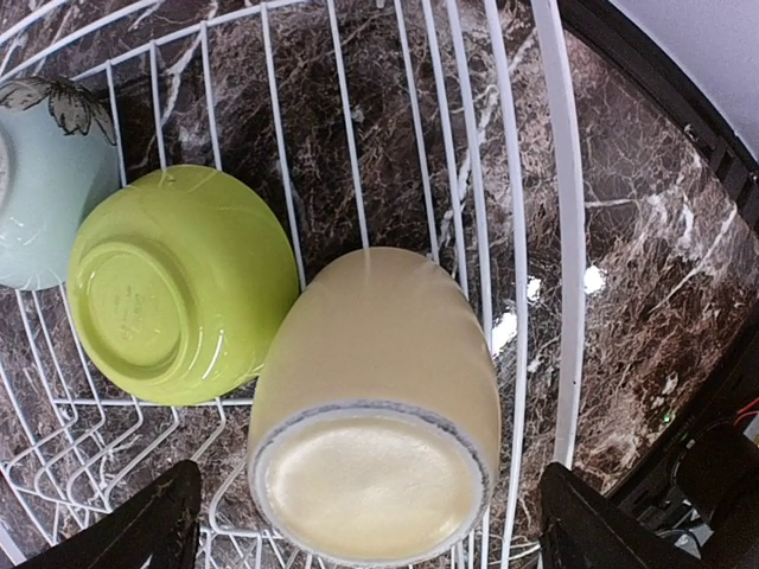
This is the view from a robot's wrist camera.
Toward the lime-green bowl at 183,275, the pale mint bowl at 59,159 must move in the image in this vertical direction: down.
With respect to the lime-green bowl at 183,275, the pale mint bowl at 59,159 is positioned to the left in the frame.
